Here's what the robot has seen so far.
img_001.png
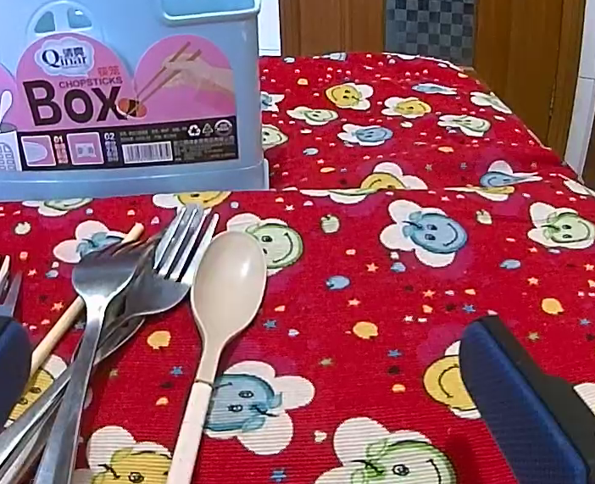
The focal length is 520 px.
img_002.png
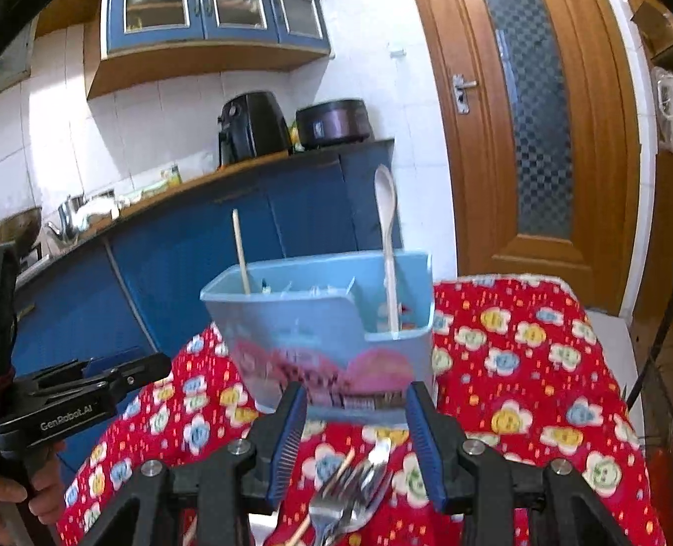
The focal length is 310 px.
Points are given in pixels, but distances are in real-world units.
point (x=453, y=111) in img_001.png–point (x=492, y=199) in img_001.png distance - 15.9 cm
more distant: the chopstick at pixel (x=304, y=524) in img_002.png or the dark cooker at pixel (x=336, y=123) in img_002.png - the dark cooker
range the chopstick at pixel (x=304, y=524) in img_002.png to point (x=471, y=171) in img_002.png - 134.1 cm
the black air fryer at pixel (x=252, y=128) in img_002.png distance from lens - 96.4 cm
